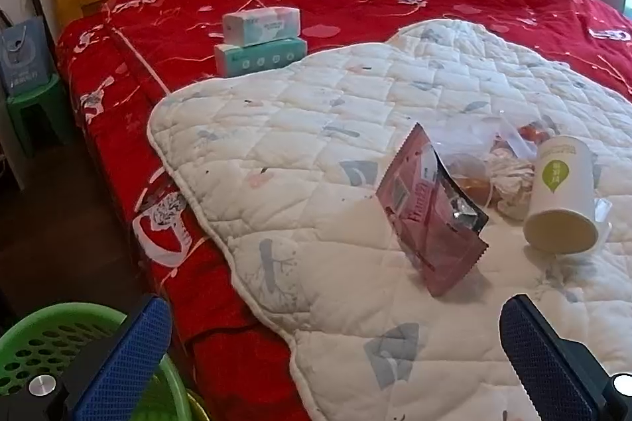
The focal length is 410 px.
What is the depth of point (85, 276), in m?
0.964
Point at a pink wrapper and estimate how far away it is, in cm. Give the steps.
Pixel: (434, 219)
Endpoints: (396, 233), (459, 187)
Apparent size = sqrt((459 - 396)**2 + (233 - 187)**2) = 78 px
Physical size ~ 5.5 cm
Depth = focal length * physical size / apparent size = 410 * 5.5 / 78 = 28.9 cm
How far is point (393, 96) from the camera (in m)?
0.590
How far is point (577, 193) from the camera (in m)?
0.278
